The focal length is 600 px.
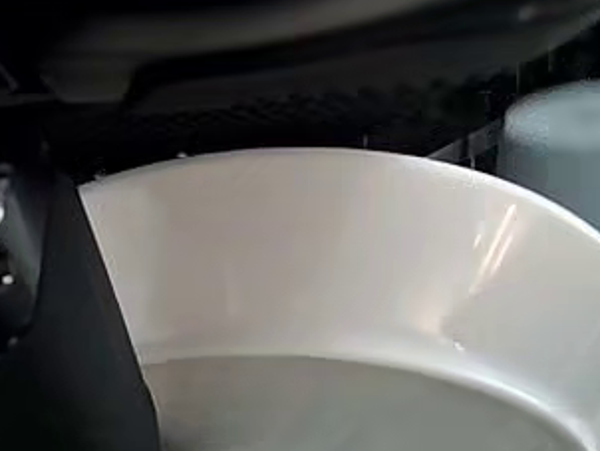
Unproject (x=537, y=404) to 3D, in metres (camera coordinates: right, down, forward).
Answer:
(0.044, 0.035, 0.123)

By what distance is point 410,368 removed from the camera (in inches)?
4.36

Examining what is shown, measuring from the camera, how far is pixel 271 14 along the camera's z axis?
0.053 m

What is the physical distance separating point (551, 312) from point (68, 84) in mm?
101

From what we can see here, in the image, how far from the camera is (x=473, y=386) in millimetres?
116

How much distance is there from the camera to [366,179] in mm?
112

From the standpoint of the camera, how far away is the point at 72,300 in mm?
59

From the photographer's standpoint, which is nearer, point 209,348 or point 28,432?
point 28,432

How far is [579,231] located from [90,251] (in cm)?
9.7

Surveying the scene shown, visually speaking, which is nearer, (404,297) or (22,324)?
(22,324)

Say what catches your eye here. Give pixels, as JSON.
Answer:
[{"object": "white bowl", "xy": [386, 378]}]

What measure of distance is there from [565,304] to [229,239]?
0.214 feet

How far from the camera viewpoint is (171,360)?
0.340 feet

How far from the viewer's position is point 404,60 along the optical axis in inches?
2.43

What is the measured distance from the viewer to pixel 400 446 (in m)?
0.130

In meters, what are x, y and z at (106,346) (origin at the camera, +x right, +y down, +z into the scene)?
(-0.022, 0.013, 0.064)

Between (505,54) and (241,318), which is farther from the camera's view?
(241,318)
